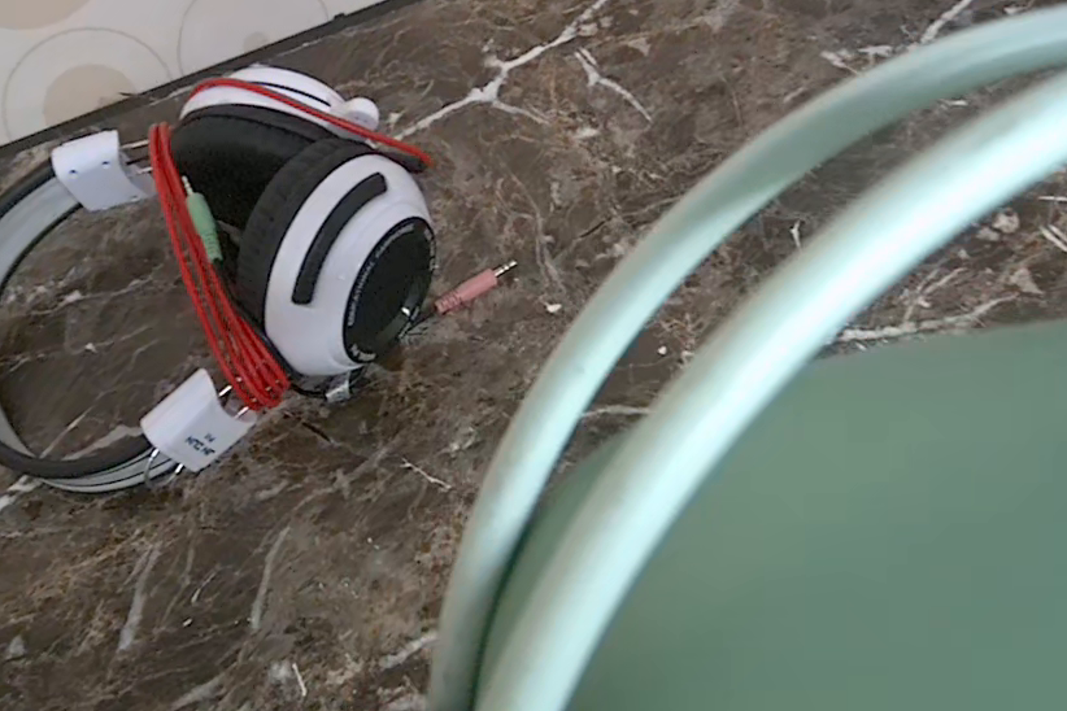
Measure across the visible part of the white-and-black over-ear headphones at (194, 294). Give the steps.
True size ~ 15.3 cm
Edges: (101, 132), (260, 409)
Size in the image = sqrt((260 - 101)**2 + (409 - 132)**2) = 319 px
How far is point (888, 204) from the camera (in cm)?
6.5
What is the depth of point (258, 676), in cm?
34.9
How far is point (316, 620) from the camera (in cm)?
36.0
